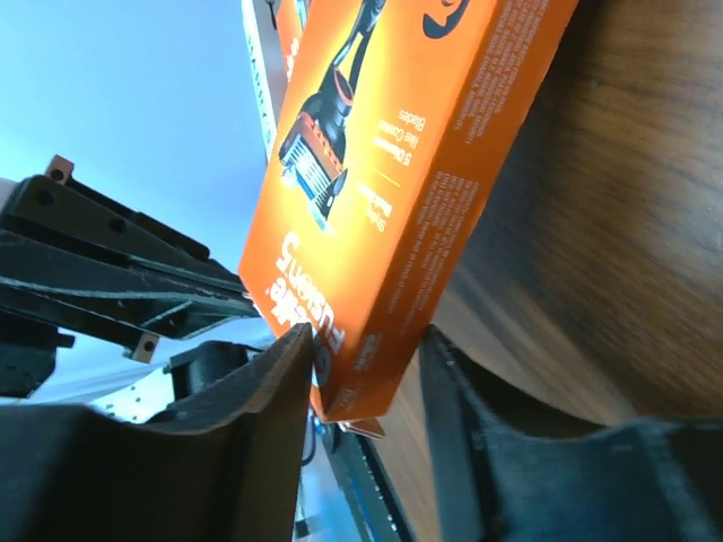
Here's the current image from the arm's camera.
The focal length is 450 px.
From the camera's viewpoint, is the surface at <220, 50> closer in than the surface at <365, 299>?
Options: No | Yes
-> No
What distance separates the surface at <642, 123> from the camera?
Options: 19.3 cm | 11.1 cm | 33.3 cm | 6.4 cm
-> 11.1 cm
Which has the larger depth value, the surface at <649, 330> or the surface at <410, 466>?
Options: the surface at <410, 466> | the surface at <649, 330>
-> the surface at <410, 466>
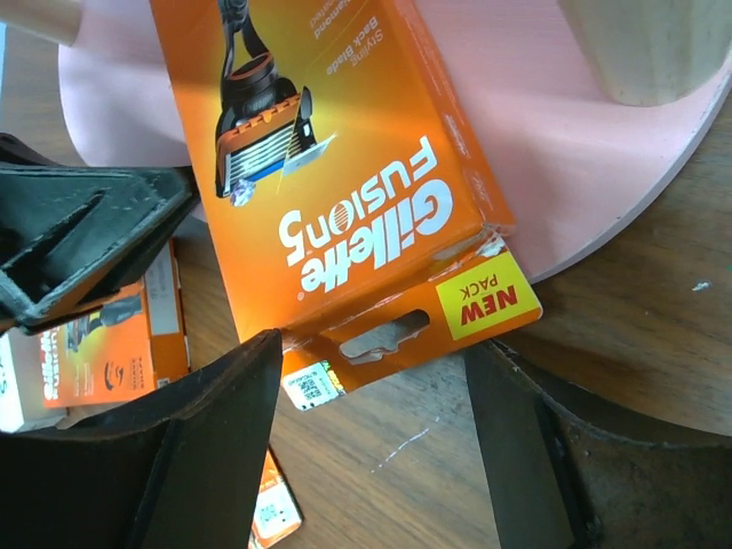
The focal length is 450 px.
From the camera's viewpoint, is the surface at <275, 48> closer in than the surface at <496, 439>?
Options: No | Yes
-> No
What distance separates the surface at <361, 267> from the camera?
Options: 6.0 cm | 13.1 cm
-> 13.1 cm
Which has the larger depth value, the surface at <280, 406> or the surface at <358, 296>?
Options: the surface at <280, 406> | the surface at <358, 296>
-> the surface at <280, 406>
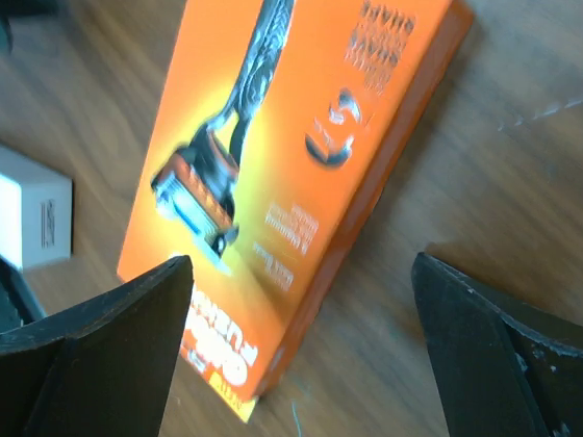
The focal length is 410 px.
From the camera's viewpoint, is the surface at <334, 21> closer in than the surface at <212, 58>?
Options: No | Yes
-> Yes
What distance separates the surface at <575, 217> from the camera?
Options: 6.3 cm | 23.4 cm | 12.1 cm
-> 12.1 cm
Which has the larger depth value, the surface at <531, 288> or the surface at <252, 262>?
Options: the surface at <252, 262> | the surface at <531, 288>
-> the surface at <252, 262>
